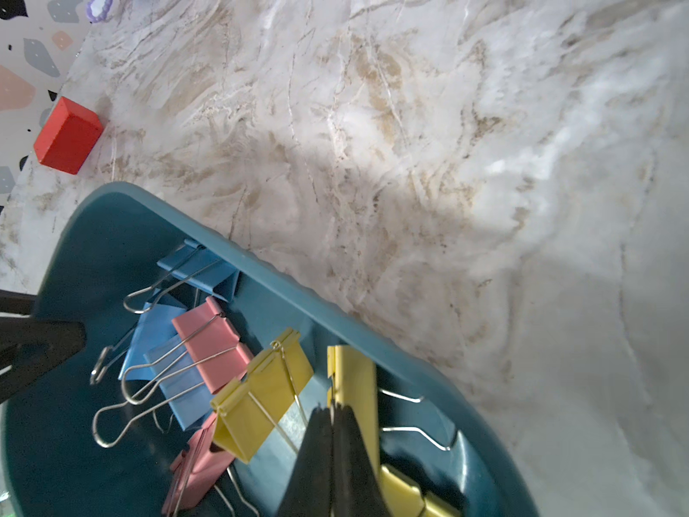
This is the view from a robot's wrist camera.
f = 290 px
I need to know which of point 152,423 and point 141,80 is farther from the camera. point 141,80
From the camera's point of view, is point 327,461 or point 135,410 farther away? point 135,410
Measure the straight-line distance from point 141,80 to point 327,461. Answer in centimeters. No need to be exact. Digits only. 33
If I drew a straight line from point 635,195 to point 135,410, how long would it be? Answer in centimeters. No need to be exact. Digits only. 30
What is the depth separation between point 603,301 and point 141,485, the farther of the two? Answer in centimeters. No need to be exact. Digits only. 5
